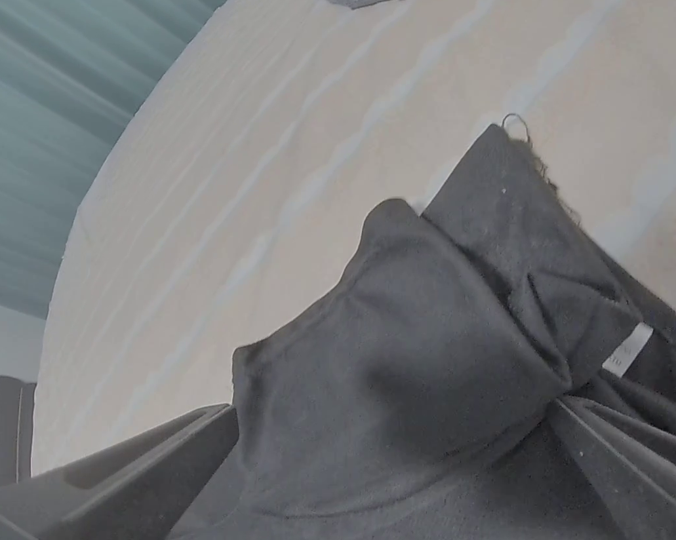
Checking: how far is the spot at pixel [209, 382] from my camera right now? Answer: 22.9 centimetres
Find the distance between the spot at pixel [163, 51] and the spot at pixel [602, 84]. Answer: 158.9 centimetres
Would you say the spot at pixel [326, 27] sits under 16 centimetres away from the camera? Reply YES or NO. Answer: NO
